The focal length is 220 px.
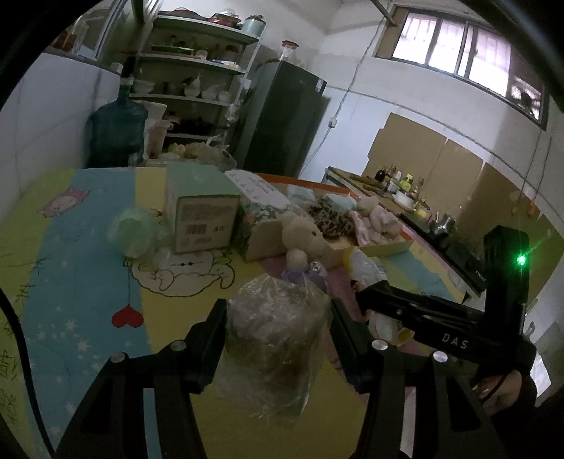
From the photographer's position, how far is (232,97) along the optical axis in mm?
1601

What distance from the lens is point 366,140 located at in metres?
1.66

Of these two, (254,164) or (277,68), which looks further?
(254,164)

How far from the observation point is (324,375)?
0.15 metres

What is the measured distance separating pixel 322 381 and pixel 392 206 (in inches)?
47.66

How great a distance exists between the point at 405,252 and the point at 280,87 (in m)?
1.79

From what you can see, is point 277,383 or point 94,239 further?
point 94,239

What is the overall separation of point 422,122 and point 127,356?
76.18 inches

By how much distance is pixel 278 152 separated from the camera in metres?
2.01

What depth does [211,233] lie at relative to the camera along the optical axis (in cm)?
21.4

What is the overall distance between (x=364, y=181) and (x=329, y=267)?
126.2 centimetres

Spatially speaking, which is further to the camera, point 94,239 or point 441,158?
point 441,158

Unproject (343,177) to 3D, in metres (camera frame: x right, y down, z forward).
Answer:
(0.394, -0.430, 1.260)

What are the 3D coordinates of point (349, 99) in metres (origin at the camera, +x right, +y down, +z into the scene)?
(0.686, -1.458, 1.700)

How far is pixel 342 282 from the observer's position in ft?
0.85

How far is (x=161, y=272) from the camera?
0.18 meters

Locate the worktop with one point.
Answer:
(88, 318)

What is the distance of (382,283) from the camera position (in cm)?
19.4
